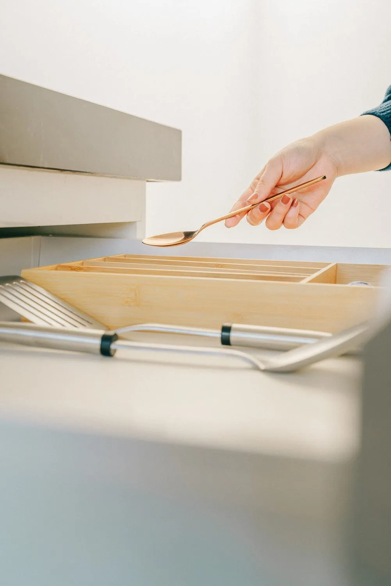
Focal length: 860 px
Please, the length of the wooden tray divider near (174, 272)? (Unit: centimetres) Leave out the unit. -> 22.6
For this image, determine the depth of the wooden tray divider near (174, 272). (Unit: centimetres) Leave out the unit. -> 78.2
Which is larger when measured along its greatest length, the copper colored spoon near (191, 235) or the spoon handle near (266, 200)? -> copper colored spoon
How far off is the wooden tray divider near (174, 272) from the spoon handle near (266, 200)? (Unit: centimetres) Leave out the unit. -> 17.3
